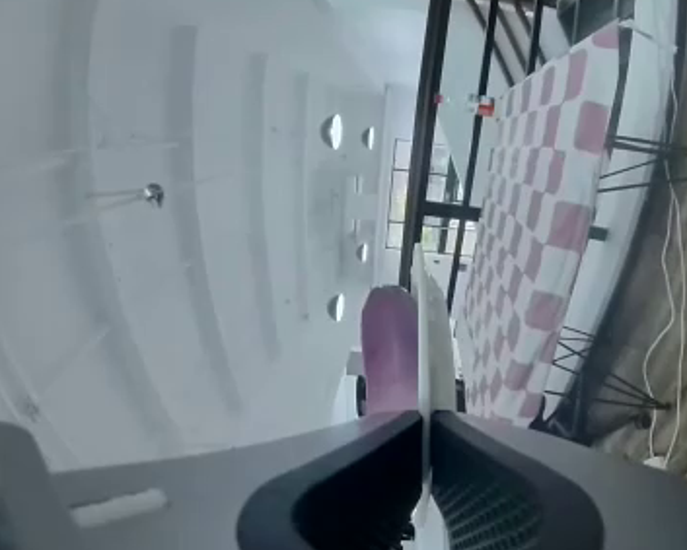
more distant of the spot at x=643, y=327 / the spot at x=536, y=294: spot at x=643, y=327
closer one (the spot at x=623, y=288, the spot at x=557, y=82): spot at x=557, y=82
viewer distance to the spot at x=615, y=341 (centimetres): 93
